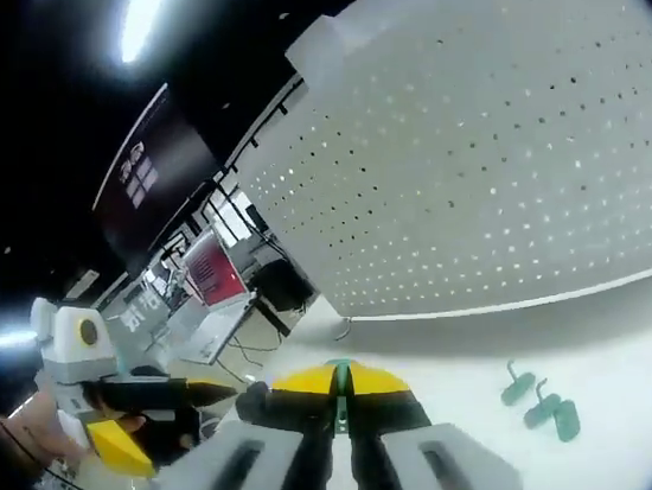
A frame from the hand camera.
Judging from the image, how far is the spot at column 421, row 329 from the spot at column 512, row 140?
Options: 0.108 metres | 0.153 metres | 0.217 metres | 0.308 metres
0.308 metres
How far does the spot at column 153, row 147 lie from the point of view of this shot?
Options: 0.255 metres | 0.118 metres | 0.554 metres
0.554 metres
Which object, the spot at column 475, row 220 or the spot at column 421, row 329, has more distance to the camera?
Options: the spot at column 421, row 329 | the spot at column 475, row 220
the spot at column 421, row 329
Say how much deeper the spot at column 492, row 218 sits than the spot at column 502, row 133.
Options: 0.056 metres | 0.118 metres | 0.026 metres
0.056 metres
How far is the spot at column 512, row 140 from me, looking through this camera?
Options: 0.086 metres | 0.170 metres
0.170 metres
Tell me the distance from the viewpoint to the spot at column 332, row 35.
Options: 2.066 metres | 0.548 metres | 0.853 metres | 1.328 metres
2.066 metres
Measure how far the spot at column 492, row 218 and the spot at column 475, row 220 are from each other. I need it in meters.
0.020 metres.
